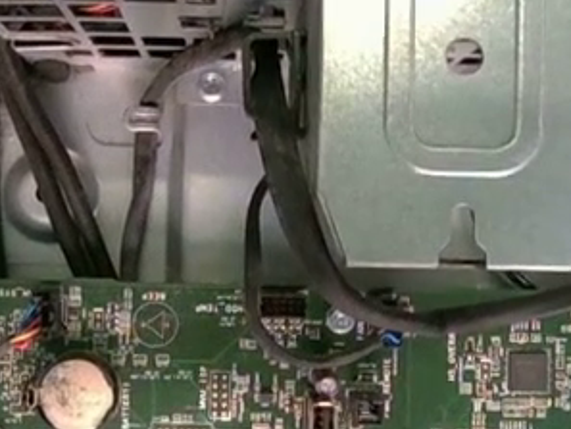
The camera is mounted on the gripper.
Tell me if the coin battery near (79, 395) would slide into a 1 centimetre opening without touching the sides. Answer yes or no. no
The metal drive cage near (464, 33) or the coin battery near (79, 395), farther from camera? the coin battery
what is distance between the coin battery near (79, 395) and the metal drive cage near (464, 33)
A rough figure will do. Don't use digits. thirteen centimetres
